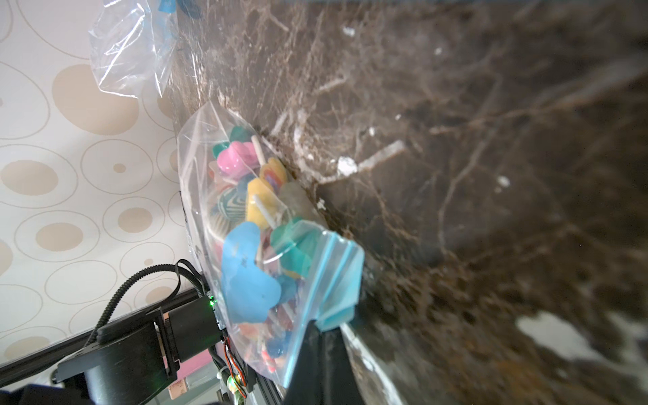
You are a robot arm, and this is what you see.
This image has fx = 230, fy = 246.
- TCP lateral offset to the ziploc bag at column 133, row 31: Left by 17.1 centimeters.
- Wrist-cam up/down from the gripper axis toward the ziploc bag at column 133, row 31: Up.
